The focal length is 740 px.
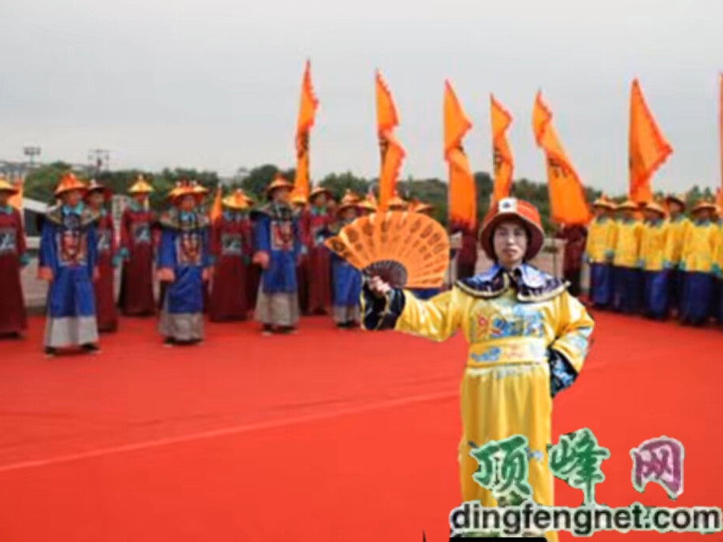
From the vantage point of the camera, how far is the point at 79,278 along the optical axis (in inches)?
261

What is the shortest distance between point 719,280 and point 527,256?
23.3 feet

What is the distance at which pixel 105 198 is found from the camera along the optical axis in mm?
7667

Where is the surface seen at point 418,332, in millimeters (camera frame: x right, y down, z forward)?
(189, 201, 2436)

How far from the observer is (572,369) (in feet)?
7.78

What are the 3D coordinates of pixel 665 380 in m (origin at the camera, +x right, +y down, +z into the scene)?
(2.39, 0.86, 5.81)

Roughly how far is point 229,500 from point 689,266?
713cm

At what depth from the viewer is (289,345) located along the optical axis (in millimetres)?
7401

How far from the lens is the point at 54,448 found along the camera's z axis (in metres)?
4.01

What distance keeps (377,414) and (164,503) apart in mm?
1718

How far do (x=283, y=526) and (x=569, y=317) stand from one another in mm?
1508

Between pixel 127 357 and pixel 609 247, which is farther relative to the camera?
pixel 609 247

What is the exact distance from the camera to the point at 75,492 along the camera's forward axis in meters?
3.40

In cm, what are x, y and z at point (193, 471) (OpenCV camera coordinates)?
(-83, 100, 369)

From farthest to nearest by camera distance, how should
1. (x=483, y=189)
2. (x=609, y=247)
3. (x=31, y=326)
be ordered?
(x=483, y=189)
(x=609, y=247)
(x=31, y=326)

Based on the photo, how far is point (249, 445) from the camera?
4095 mm

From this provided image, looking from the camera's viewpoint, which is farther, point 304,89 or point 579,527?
point 304,89

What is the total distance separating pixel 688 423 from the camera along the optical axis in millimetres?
4576

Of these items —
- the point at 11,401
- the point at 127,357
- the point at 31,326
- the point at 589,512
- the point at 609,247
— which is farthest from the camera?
the point at 609,247

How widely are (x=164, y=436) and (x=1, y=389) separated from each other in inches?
72.0

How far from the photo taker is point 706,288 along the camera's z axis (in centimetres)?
877

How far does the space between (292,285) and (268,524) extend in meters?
5.02

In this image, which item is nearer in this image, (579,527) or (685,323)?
(579,527)
